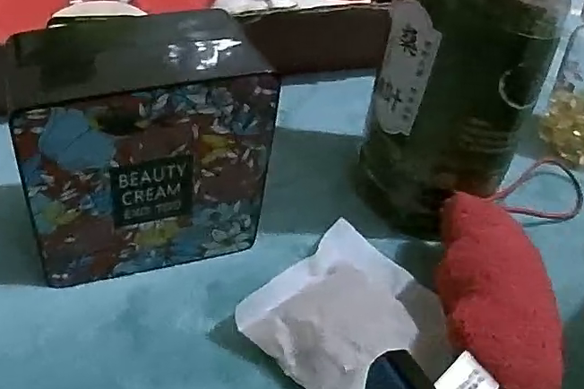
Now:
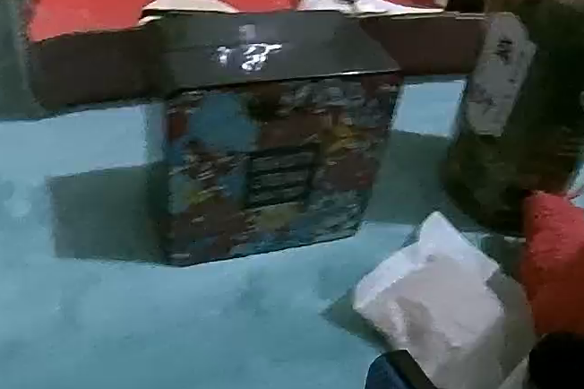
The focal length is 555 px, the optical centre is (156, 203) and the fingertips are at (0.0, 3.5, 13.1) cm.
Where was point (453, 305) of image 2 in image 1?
[355, 322]
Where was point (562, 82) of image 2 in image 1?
[476, 71]
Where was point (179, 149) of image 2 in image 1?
[34, 169]
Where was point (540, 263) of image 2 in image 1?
[456, 273]
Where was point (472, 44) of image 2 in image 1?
[381, 35]
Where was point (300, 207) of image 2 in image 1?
[182, 222]
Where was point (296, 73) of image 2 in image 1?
[151, 82]
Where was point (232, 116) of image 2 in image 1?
[84, 133]
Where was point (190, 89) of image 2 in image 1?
[32, 107]
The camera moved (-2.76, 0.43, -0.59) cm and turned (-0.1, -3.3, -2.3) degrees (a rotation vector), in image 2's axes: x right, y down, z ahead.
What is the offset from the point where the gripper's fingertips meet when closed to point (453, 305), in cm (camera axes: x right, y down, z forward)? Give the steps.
Same point in image 1: (355, 322)
Lens distortion: too large to triangulate
Depth ≈ 14.6 cm
Right of the camera ≈ 8.9 cm
Down from the camera ≈ 3.1 cm
Offset = (right, down, depth) - fingertips = (8.9, 3.1, 14.6) - (0.0, 3.5, 13.1) = (8.9, -0.4, 1.5) cm
If I closed now, would that point be between the fingertips? no
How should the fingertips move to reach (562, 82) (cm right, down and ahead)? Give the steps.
Same point in image 1: (476, 71)
Lens distortion: too large to triangulate
Depth ≈ 13.7 cm
Right of the camera ≈ 12.8 cm
Down from the camera ≈ -3.8 cm
Offset = (right, down, depth) - fingertips = (12.8, -3.8, 13.7) - (0.0, 3.5, 13.1) = (12.8, -7.3, 0.6) cm
If I closed now, would that point be between the fingertips? no
